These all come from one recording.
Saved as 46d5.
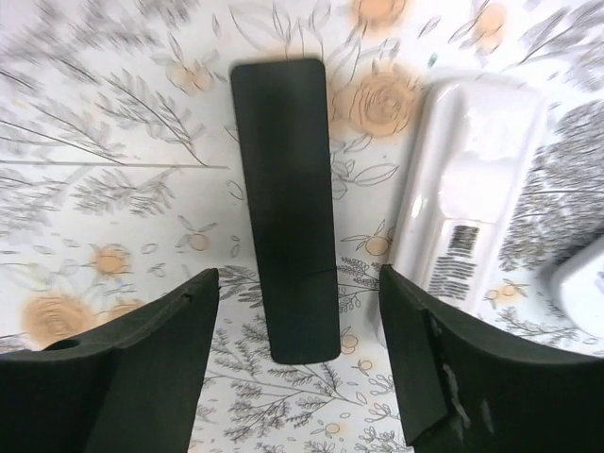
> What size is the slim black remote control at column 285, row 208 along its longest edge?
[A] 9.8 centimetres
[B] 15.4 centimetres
B
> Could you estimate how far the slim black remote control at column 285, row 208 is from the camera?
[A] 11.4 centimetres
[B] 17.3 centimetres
B
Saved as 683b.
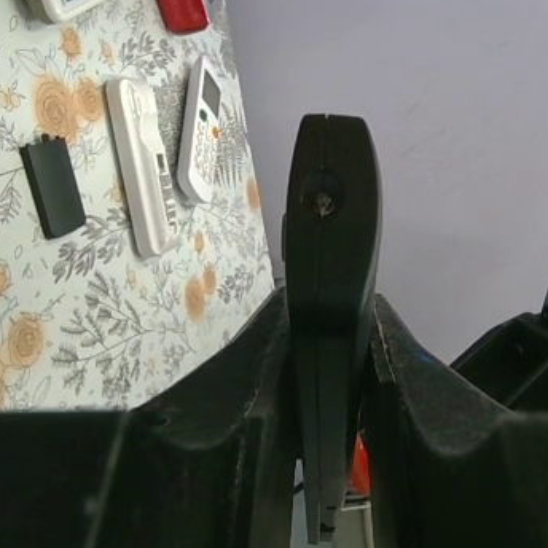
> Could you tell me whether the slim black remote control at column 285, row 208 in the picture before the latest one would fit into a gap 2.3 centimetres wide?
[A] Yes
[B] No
B
